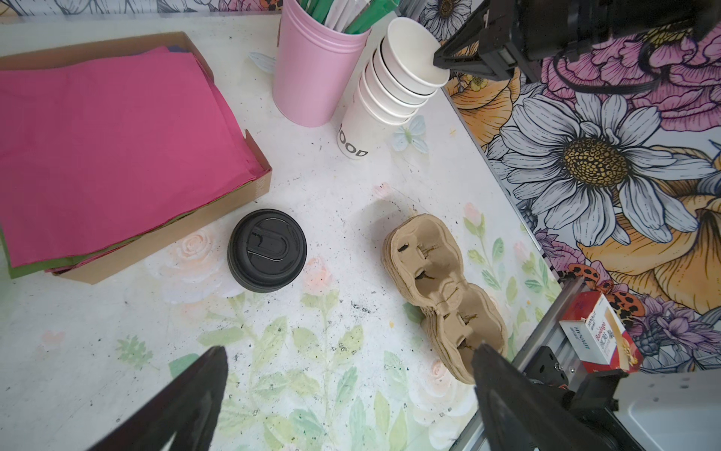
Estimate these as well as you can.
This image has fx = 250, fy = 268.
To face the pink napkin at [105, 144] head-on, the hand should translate 26 cm to the left and 3 cm up.
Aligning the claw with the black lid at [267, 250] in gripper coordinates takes 10 cm to the left and 7 cm down.
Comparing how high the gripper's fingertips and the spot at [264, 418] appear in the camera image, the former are higher.
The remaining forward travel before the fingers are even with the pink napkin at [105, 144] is 20 cm.
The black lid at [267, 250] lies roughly 22 cm from the fingertips.
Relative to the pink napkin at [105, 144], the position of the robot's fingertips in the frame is lower.
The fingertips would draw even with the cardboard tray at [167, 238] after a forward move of 17 cm.
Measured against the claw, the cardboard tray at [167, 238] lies left.
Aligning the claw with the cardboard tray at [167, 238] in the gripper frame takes 20 cm to the left and 5 cm down.
